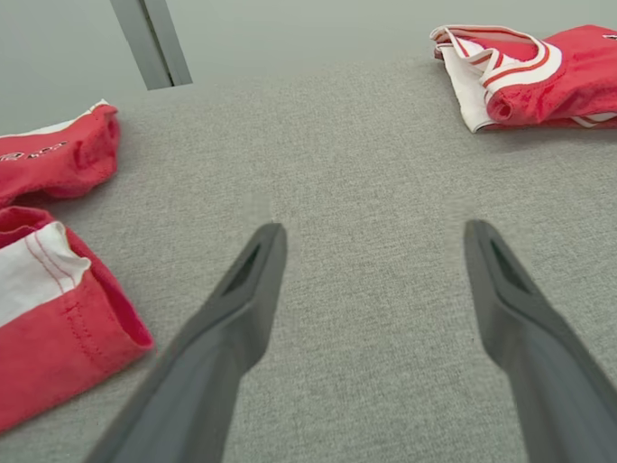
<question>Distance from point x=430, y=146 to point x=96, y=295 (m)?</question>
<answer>Roughly 0.212m.</answer>
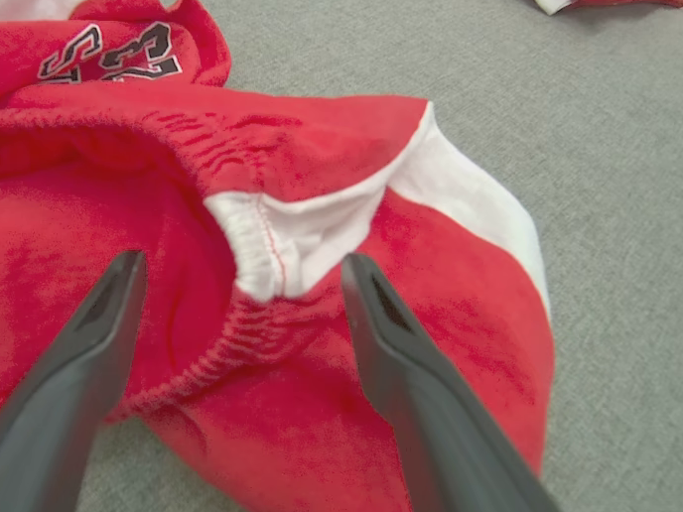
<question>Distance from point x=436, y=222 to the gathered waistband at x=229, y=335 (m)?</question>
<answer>Roughly 0.077m.</answer>
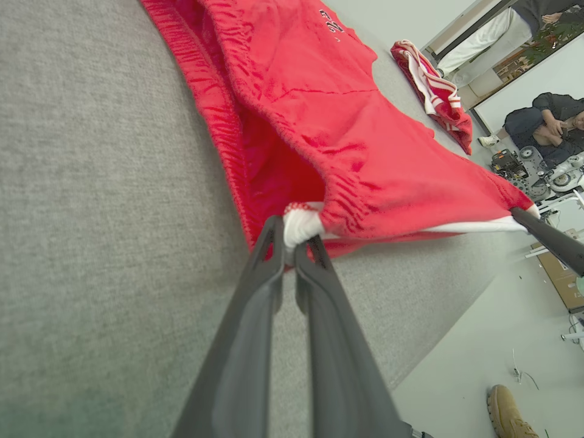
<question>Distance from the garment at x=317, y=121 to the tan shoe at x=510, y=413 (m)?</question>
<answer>Roughly 1.363m.</answer>
